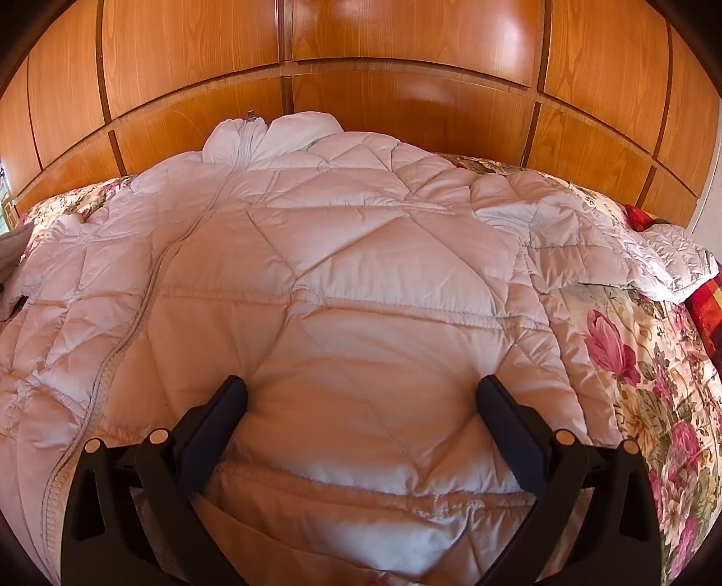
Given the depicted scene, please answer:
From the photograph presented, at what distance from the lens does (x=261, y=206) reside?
18.6 centimetres

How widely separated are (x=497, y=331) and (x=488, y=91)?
0.405 m

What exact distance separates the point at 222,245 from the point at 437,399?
0.139 metres

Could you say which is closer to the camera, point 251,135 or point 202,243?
point 202,243

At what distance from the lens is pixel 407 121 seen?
0.354 metres

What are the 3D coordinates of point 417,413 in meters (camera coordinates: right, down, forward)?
(0.021, 0.040, 0.093)

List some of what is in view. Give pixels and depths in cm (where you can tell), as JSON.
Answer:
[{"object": "bed", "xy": [640, 387]}, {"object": "white quilted jacket", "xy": [342, 252], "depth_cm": 14.0}]

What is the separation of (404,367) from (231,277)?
0.094 meters

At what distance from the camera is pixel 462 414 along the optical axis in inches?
3.72

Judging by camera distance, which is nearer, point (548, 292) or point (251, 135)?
point (548, 292)

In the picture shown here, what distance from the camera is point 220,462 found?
0.079 m

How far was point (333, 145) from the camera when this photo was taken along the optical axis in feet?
0.854

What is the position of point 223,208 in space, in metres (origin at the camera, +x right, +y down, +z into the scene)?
(-0.107, -0.074, 0.194)

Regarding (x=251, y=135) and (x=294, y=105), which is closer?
(x=251, y=135)

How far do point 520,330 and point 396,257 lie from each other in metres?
0.072

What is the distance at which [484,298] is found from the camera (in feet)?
0.408

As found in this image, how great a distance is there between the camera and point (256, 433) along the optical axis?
87 mm

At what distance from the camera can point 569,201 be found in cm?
17.3
